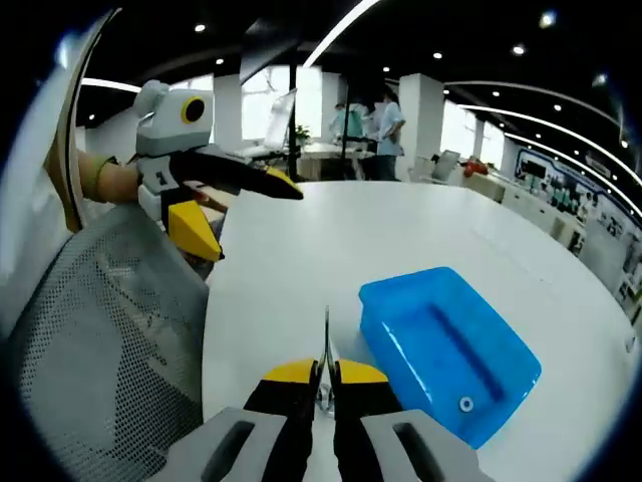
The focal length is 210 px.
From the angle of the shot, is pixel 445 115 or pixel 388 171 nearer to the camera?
pixel 388 171

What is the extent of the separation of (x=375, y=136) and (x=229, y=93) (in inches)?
121.91

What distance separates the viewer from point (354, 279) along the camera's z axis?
0.908 ft

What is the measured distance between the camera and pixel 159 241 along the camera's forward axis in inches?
7.62

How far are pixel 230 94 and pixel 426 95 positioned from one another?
3572 millimetres

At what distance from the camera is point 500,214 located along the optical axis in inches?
23.57

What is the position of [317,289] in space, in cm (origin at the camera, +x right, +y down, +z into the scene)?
(-0.8, 4.0, 25.9)

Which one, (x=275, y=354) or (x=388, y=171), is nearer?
(x=275, y=354)

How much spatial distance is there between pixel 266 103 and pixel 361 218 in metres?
4.07

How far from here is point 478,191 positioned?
218.0cm

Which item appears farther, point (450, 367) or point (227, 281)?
point (227, 281)

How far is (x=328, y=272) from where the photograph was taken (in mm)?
288

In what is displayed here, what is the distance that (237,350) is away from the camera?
179mm

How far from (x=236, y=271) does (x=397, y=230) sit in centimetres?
30.9

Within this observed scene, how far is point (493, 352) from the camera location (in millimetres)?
142

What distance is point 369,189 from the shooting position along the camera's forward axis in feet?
2.19

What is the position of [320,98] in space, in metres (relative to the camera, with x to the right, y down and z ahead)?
(-0.061, -3.114, 3.332)
